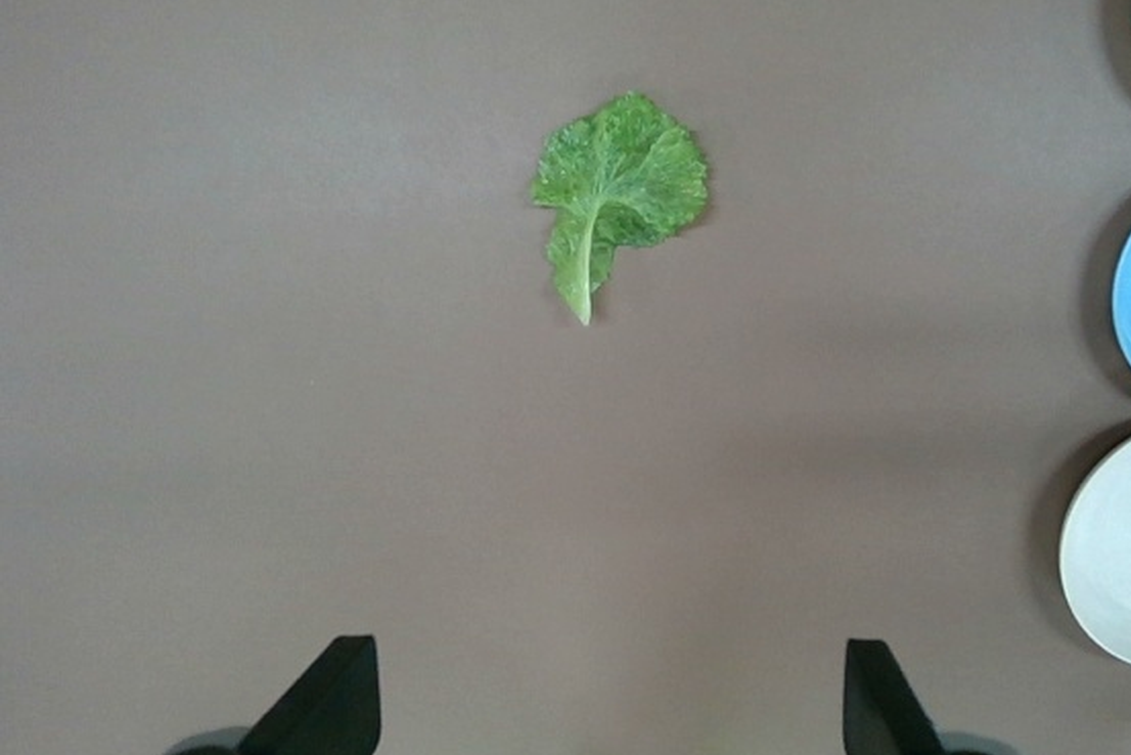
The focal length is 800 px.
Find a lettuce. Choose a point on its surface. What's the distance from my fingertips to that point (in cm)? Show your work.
Where the fingertips would meet: at (611, 685), depth ≈ 16.4 cm
Lettuce: at (624, 172), depth ≈ 59.3 cm
Ahead = object depth - fingertip depth = 59.3 - 16.4 = 42.9 cm
Right of the fingertips ≈ -1.7 cm
Down from the fingertips ≈ -22.1 cm
Distance = √(ahead² + right² + down²) = √(42.9² + (-1.7)² + (-22.1)²) = 48.3 cm
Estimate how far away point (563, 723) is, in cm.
70.4
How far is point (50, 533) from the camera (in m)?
0.668
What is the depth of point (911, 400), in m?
0.646
